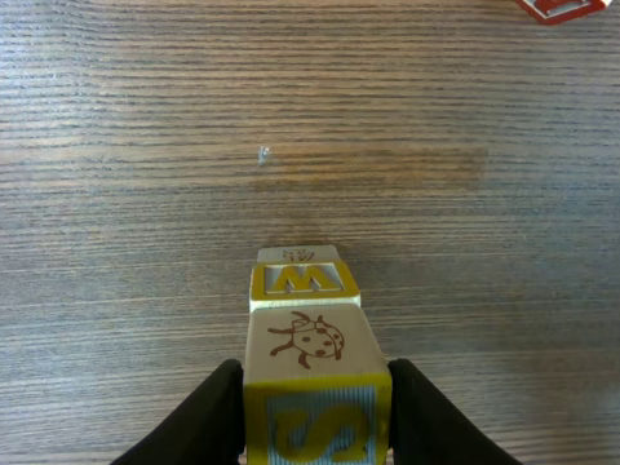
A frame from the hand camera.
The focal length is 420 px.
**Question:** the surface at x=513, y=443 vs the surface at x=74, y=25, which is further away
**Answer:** The surface at x=513, y=443.

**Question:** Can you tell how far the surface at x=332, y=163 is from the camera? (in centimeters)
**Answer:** 16.1 cm.

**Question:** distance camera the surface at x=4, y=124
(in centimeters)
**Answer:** 14.9 cm.

